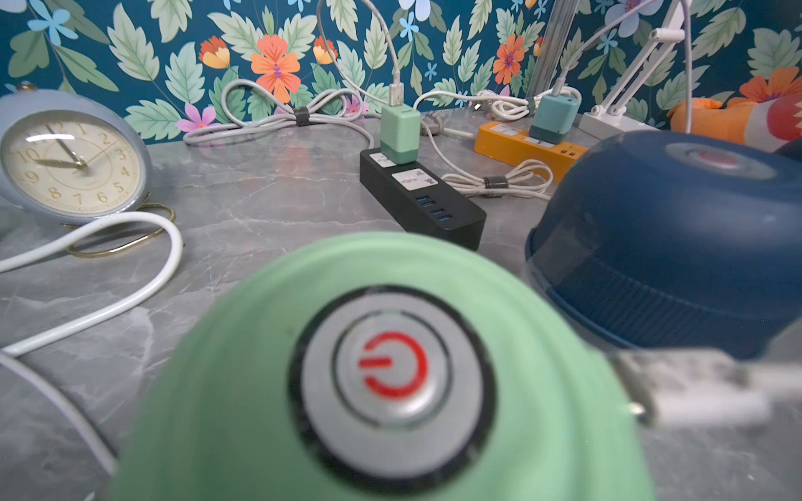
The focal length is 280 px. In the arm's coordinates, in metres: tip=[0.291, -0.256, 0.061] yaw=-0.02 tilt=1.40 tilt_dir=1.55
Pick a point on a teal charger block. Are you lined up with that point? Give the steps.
Teal charger block: at (399, 117)
Spot straight below the gripper: (384, 469)
Error right in the picture ≈ 0.011 m
Error up in the picture ≈ 0.243 m
Picture right, in the arm's axes = (cos(yaw), sin(yaw)) = (cos(-0.02), sin(-0.02)) = (1.000, -0.020)
Picture up, in the arm's axes = (-sin(yaw), cos(yaw)) = (0.020, 1.000)
Move = error right * picture right + error up * picture up = 0.011 * (1.000, -0.020) + 0.243 * (0.020, 1.000) = (0.016, 0.243) m
Target = tip + move = (0.291, -0.256) + (0.016, 0.243) = (0.307, -0.013) m
Length of the move = sqrt(0.016^2 + 0.243^2) = 0.244 m
Lined up (within 0.02 m)? 0.244 >= 0.02, so no
